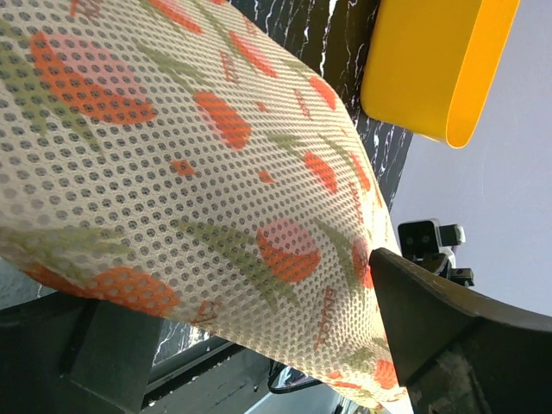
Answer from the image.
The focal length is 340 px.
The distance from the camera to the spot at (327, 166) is 15 centimetres.
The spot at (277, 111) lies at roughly 14 centimetres from the camera.
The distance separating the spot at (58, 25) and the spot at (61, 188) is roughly 4 centimetres.
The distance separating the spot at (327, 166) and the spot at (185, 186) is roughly 7 centimetres.
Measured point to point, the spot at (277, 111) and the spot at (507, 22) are 52 centimetres apart.
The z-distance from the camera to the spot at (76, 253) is 7 centimetres.
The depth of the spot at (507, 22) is 48 centimetres.
